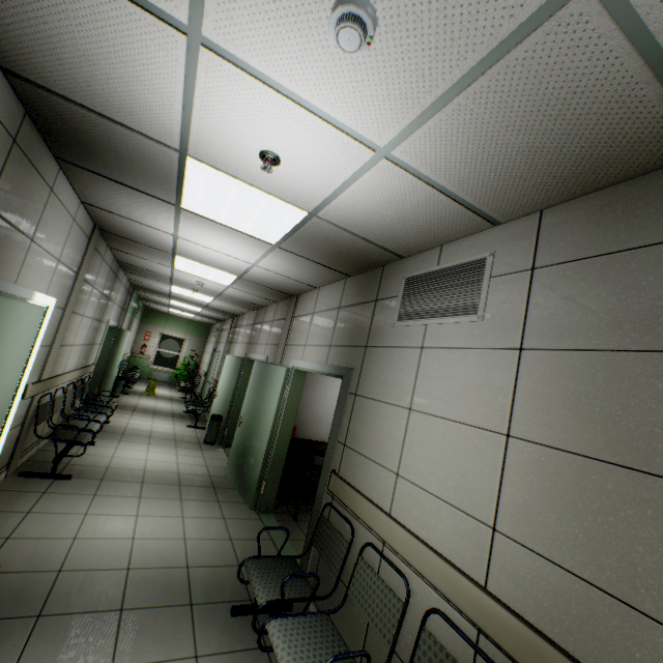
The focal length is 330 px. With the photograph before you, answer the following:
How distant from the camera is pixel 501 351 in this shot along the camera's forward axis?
1986 millimetres

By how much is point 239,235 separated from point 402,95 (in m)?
2.48

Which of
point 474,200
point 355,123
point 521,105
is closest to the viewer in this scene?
point 521,105

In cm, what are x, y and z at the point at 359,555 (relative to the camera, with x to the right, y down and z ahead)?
(21, 163, 242)

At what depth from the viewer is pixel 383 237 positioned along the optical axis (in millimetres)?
2822

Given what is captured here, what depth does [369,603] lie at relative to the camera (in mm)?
2172

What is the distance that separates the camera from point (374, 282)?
354 centimetres

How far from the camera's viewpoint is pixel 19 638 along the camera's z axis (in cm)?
209

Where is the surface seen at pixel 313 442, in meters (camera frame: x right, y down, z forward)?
(-0.31, 1.89, 5.62)

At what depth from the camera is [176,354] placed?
16.0 metres

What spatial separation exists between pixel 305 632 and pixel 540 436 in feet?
6.10

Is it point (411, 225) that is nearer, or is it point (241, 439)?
point (411, 225)

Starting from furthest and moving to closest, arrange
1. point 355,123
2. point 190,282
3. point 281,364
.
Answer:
point 190,282, point 281,364, point 355,123

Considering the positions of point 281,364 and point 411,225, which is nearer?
point 411,225

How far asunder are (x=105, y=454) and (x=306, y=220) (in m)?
5.26

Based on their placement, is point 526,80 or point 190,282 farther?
point 190,282

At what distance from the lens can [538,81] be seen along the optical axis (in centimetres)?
126

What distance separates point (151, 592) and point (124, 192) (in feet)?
11.6

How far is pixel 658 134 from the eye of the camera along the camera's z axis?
53.2 inches

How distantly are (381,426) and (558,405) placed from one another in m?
1.41

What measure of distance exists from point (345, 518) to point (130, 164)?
3.31m

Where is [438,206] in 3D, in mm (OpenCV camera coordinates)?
(711, -827, 2197)

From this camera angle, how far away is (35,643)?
2.08 m
